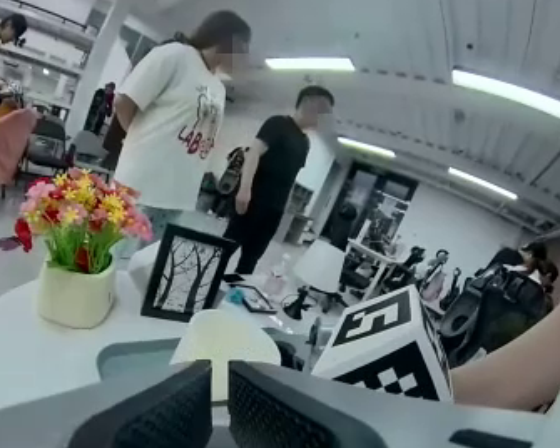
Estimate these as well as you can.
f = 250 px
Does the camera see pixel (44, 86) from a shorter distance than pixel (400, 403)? No.
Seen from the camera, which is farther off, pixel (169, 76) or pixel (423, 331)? Pixel (169, 76).
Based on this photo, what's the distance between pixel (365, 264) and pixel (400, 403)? 345.5 centimeters.
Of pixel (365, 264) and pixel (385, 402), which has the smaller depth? Pixel (385, 402).
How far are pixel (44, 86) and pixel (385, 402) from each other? 358.8 centimeters.
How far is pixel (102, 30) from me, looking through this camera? 213.8 centimeters.
